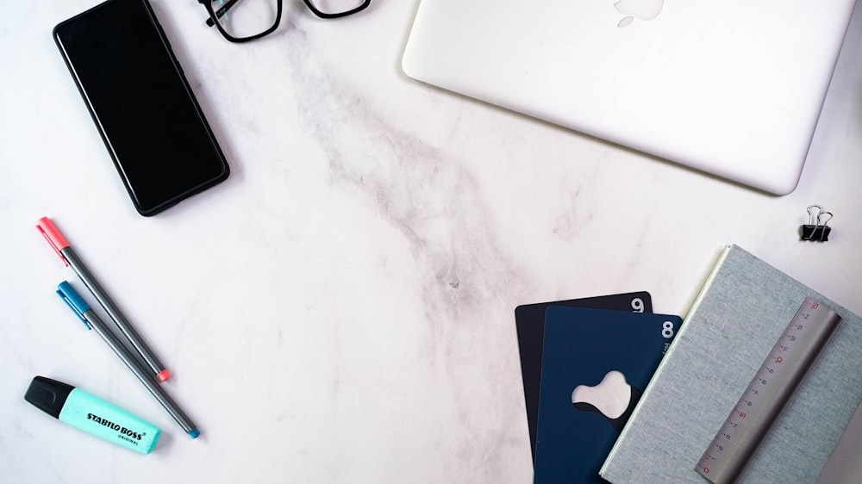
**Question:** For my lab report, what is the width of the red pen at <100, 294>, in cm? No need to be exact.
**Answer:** approximately 1 cm

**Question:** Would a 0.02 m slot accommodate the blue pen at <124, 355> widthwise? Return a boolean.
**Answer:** true

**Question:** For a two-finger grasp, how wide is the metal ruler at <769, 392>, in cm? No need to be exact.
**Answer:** approximately 3 cm

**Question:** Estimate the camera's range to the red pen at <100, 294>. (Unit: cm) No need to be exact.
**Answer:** approximately 78 cm

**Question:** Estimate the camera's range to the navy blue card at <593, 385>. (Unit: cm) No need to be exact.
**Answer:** approximately 81 cm

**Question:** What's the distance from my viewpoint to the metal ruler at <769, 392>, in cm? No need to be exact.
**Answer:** approximately 79 cm

